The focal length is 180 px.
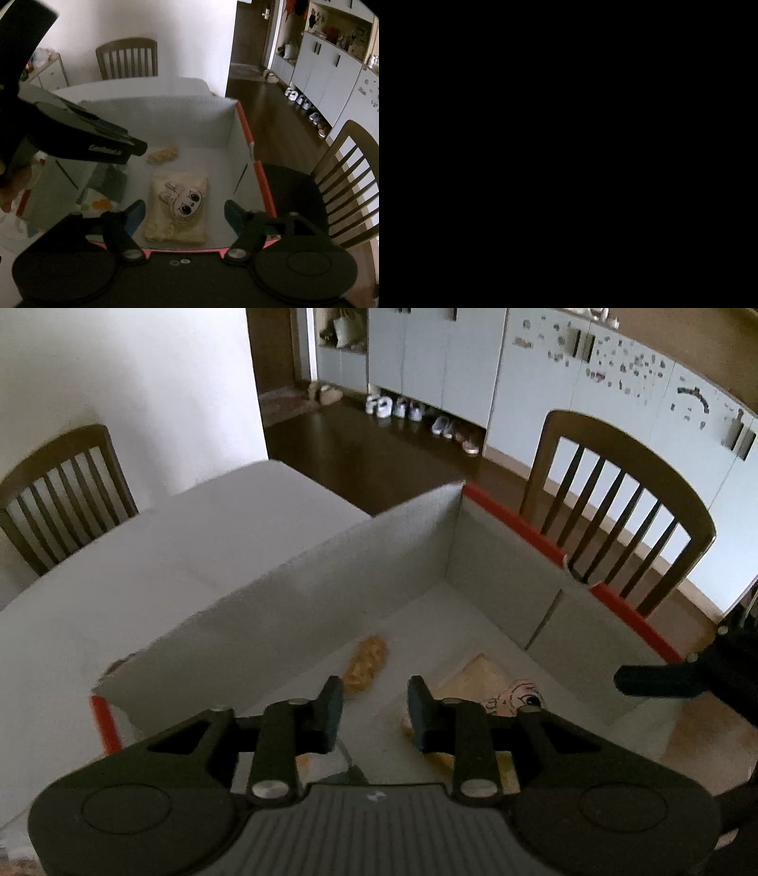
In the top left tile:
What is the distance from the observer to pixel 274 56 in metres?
2.213

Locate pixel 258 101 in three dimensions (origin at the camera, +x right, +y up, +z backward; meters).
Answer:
(0.853, 0.704, -1.883)

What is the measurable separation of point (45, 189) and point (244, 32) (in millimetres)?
3062

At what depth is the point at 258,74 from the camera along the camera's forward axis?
93.86 inches

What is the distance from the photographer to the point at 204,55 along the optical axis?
3.569 feet

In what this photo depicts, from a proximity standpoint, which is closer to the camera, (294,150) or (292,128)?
(294,150)

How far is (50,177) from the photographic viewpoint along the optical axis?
0.194 metres

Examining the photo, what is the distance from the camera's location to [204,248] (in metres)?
0.216

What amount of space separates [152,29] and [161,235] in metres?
1.214

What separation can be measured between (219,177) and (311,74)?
216.9 cm

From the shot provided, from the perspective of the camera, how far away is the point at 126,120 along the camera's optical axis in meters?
0.283

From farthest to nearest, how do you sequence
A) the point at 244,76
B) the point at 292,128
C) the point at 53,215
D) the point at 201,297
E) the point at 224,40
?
the point at 244,76 → the point at 292,128 → the point at 224,40 → the point at 53,215 → the point at 201,297

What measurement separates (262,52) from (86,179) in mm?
3209

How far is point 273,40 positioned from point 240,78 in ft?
3.151

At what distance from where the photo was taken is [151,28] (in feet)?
2.974

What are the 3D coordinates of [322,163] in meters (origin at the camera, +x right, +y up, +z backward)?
(0.613, -0.009, -0.613)

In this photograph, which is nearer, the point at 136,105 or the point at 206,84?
the point at 136,105

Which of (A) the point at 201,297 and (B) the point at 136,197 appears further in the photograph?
(B) the point at 136,197

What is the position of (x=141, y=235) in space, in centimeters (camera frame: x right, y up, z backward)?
(-6.2, -10.2, -22.3)

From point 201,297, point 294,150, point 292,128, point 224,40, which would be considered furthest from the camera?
point 292,128

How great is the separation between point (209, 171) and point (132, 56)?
3.682 feet

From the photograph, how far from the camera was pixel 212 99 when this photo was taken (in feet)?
0.833

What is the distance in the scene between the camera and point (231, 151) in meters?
0.291
